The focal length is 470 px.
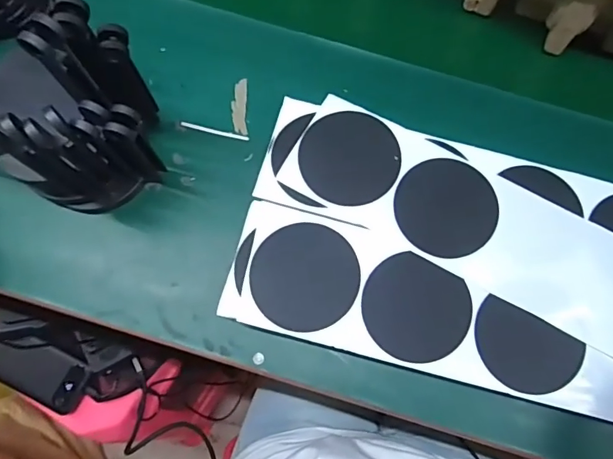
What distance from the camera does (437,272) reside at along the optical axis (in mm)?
405

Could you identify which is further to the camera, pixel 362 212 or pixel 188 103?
pixel 188 103

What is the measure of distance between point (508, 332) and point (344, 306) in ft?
0.468

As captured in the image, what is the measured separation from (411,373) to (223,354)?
6.49 inches

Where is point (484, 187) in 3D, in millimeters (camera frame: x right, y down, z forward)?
(165, -38, 421)

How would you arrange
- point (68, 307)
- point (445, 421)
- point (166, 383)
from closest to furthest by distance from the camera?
point (445, 421)
point (68, 307)
point (166, 383)

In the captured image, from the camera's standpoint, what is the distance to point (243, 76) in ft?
1.641

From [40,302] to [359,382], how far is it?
0.292 metres

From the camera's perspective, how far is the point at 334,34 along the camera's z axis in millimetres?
616

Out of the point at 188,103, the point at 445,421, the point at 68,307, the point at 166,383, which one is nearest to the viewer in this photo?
the point at 445,421

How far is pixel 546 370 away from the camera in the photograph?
380 millimetres

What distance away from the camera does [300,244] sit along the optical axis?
0.420 meters

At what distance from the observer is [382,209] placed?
42.0 cm

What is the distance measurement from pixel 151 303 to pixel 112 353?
23.9 centimetres

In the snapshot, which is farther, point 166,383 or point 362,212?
point 166,383

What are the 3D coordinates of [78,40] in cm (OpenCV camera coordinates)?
(-16.2, -13.6, 35.2)

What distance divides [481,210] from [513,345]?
0.122 meters

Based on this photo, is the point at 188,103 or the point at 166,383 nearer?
the point at 188,103

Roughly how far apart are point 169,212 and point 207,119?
0.343 feet

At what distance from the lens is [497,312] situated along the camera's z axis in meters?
0.394

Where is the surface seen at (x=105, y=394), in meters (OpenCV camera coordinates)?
(-0.270, 0.225, 0.660)

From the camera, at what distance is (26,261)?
0.454 m

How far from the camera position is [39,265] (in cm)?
45.2
